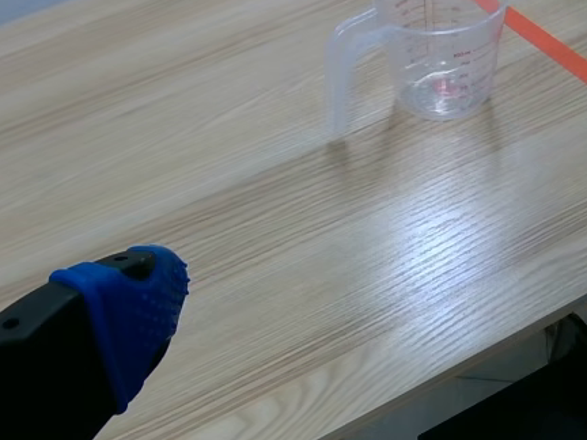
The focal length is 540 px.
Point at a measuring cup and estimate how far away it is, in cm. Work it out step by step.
Pixel: (436, 34)
Opposite edges: (326, 57), (500, 30)
Span in the image = √((500 - 326)² + (57 - 30)²) = 176 px
Physical span ≈ 11.7 cm
Depth = focal length · physical span / span in the image = 540 · 11.7 / 176 = 35.9 cm
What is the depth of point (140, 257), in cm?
10.0
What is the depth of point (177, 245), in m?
0.370
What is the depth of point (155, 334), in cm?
10.2
